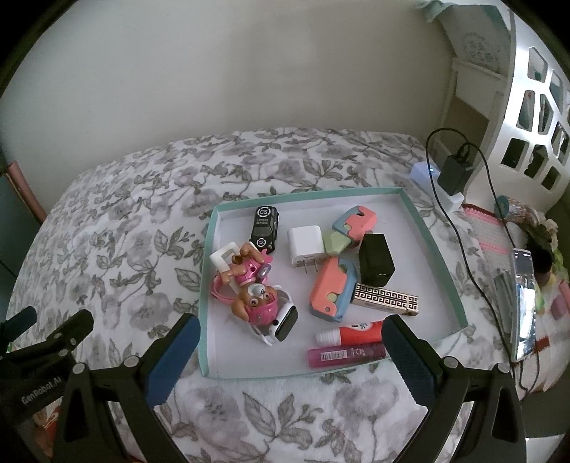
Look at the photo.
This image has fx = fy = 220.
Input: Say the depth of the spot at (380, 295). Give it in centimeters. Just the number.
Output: 22.4
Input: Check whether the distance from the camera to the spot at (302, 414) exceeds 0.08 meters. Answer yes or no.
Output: Yes
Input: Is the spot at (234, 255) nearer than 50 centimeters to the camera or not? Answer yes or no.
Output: Yes
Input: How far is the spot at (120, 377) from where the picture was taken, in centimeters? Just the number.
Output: 5.1
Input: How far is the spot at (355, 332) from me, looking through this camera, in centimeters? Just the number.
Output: 19.7
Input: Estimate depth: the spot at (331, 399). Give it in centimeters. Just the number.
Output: 18.0
